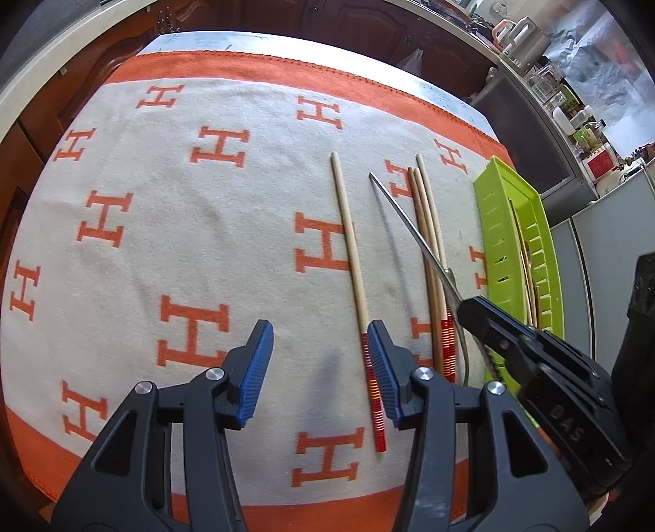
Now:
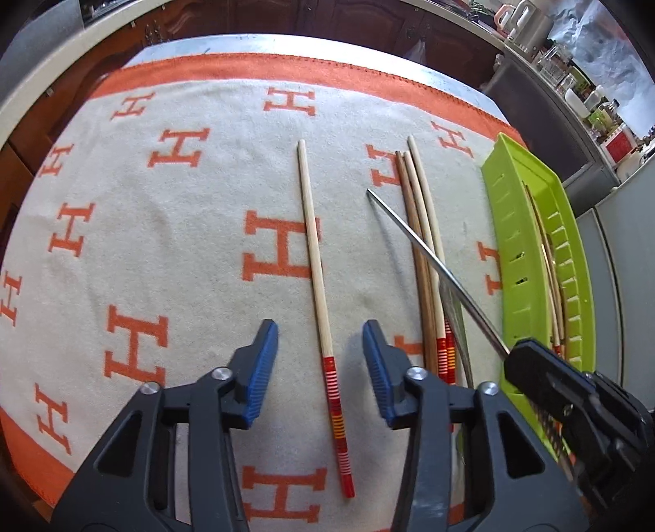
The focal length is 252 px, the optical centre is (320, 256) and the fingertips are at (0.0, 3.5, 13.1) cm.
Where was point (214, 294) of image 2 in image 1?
[273, 284]
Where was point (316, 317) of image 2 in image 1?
[356, 302]
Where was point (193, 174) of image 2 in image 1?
[240, 174]
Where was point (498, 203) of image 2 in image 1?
[487, 214]
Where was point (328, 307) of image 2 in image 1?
[365, 294]
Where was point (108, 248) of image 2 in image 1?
[156, 239]
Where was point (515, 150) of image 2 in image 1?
[504, 170]
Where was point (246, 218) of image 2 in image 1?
[295, 219]
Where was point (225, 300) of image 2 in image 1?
[283, 289]
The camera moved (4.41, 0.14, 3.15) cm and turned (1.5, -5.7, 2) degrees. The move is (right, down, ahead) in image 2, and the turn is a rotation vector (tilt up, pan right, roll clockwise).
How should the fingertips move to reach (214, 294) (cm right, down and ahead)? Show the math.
In image 1: (273, 284)
Lens distortion: too large to triangulate
Estimated depth: about 12.9 cm
Right of the camera: about -5.8 cm
Down from the camera: about 2.1 cm
From the fingertips = (right, down, depth) - fingertips = (-5.8, 2.1, 12.9) - (0.0, 3.5, 13.1) = (-5.8, -1.4, -0.2) cm
Between the fingers? no
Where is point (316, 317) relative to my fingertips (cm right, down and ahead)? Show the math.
In image 1: (356, 302)
Lens distortion: small
With the camera's turn undone = (356, 302) rotated by (-1.5, 5.7, -2) degrees = (384, 308)
Shift in x = 384 - 316 = 68 px
Pixels from centre = 384 - 320 = 64 px
Depth = (focal length * move right - pixels from centre * move ahead) / shift = (252 * 4.41 - 64 * 3.15) / 68 = (1111.32 - 201.6) / 68 = 909.72 / 68 = 13.4 cm
Right of the camera = (x - centre x) * depth / focal length = (316 - 320) * 13.4 / 252 = -0.2 cm
Down from the camera = (y - centre y) * depth / focal length = (317 - 256) * 13.4 / 252 = 3.2 cm
From the fingertips = (right, down, depth) - fingertips = (-0.2, 3.2, 13.4) - (0.0, 3.5, 13.1) = (-0.2, -0.3, 0.3) cm
Between the fingers? yes
